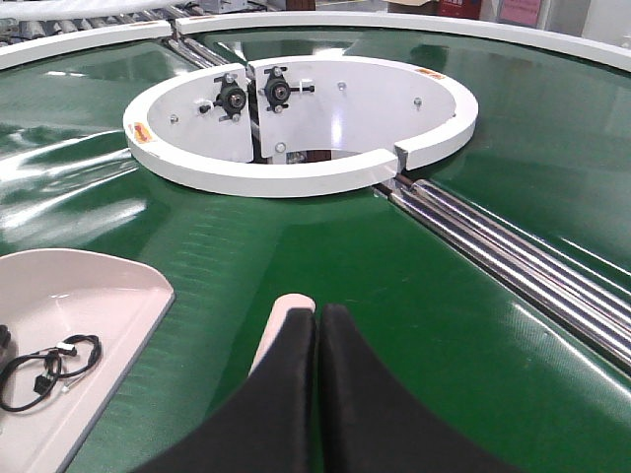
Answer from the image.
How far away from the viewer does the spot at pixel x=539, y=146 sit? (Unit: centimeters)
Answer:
Around 83.0 cm.
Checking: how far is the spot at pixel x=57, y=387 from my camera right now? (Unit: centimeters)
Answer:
It's roughly 42.0 cm from the lens.
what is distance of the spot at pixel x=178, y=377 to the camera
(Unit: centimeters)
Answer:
Somewhere near 43.0 cm.
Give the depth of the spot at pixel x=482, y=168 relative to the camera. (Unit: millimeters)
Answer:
That's 761 mm.
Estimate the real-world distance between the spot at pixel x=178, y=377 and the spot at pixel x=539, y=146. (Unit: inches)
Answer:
Approximately 27.1 in.
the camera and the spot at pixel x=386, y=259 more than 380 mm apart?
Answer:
Yes
